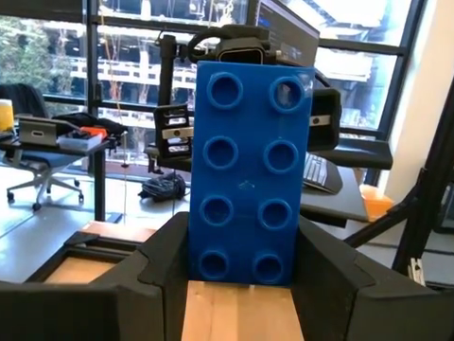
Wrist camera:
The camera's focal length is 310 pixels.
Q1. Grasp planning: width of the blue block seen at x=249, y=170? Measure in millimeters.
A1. Roughly 31 mm

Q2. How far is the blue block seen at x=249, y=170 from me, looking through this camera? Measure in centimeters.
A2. Roughly 9 cm

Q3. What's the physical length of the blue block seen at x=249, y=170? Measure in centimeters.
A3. Roughly 6 cm

